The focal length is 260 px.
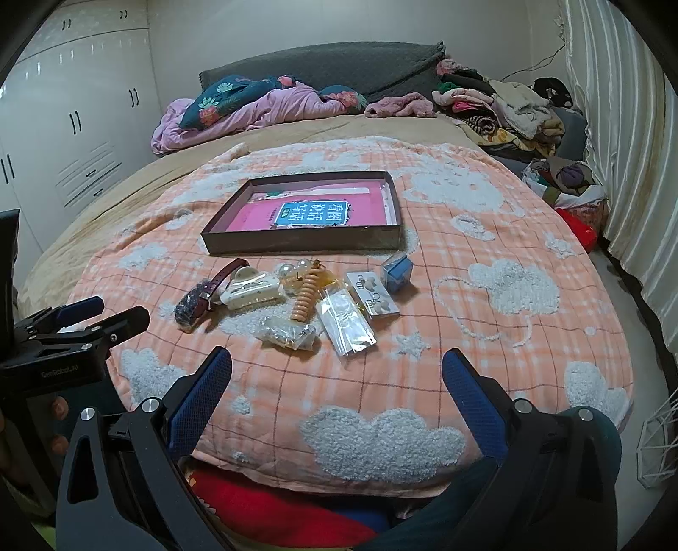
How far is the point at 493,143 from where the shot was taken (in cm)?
126.5

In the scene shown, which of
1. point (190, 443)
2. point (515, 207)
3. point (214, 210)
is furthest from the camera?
point (214, 210)

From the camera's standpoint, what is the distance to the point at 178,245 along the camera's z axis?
0.42 meters

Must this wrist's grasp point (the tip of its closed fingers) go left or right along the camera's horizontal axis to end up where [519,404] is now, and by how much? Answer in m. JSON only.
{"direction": "right", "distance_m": 0.060}

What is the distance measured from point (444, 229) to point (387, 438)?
312mm

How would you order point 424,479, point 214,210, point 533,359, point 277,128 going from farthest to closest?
point 277,128
point 214,210
point 533,359
point 424,479

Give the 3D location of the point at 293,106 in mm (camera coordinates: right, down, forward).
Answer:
(-268, -1053, 1328)

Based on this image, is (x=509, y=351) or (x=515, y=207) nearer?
(x=509, y=351)

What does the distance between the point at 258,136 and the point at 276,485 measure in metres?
1.39

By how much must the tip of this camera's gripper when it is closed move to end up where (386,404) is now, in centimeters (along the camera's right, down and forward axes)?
(4.4, 7.9, 8.5)

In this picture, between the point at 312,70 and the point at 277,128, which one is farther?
the point at 312,70

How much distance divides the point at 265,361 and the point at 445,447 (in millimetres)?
199

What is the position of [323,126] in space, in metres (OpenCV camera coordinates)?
(-0.068, -0.755, 1.140)

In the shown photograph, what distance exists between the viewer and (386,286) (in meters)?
0.30

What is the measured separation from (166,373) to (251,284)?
0.16 metres

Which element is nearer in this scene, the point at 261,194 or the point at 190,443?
the point at 190,443

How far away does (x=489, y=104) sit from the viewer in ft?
3.90

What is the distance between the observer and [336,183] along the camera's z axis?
1.718 ft

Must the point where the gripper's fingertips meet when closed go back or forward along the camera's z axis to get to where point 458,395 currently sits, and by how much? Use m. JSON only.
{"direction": "back", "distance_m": 0.035}

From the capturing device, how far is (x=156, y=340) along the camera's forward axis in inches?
10.89

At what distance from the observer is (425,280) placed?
30.8 centimetres

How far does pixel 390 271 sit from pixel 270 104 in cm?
157.3

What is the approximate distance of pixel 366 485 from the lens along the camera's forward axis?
20.5 centimetres

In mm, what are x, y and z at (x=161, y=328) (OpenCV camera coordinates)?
(-236, 68, 289)

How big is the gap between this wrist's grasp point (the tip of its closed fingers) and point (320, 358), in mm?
132

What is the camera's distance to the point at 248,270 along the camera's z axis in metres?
0.31

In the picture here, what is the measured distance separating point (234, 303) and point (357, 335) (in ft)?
0.51
